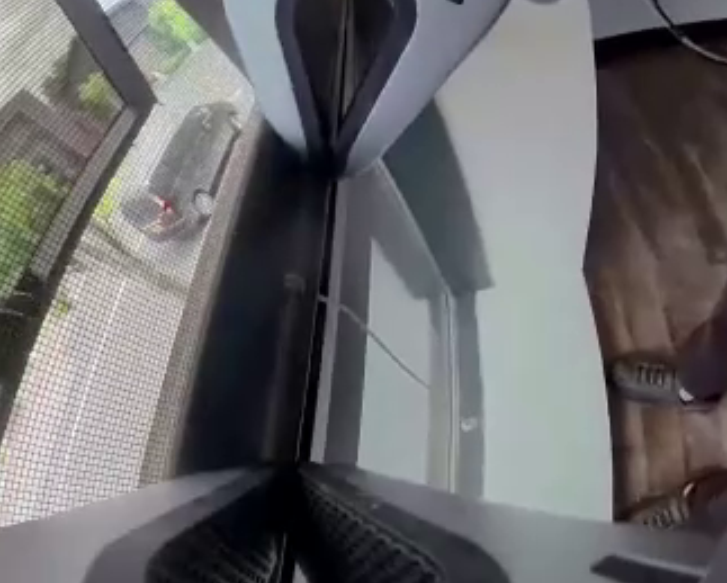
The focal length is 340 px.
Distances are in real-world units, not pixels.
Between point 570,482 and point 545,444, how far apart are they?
0.343 ft

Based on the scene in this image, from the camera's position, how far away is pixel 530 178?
2.092 ft

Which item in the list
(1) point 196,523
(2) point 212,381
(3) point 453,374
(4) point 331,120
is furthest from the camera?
(3) point 453,374

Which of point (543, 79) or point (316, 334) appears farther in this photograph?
point (543, 79)

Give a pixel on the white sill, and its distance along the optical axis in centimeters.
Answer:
[530, 268], 90.4 centimeters

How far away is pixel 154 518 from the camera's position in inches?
2.04

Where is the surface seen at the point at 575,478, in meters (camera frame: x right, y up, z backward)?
(0.496, -0.410, -0.685)

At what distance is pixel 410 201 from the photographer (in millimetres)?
704

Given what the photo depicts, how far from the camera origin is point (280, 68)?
112 millimetres

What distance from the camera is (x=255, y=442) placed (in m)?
0.103

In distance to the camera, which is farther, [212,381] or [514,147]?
[514,147]

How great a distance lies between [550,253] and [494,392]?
1.233ft

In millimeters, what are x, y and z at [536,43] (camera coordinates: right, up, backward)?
(255, 337, -408)

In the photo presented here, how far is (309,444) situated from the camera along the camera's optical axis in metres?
0.110

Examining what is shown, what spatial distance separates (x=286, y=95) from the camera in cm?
12.0

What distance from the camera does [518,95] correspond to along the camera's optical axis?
0.485 metres

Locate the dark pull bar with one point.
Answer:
[266, 320]

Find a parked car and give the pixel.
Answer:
[176, 172]

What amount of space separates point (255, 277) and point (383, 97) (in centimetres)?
8.3

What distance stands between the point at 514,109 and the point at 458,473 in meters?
0.802
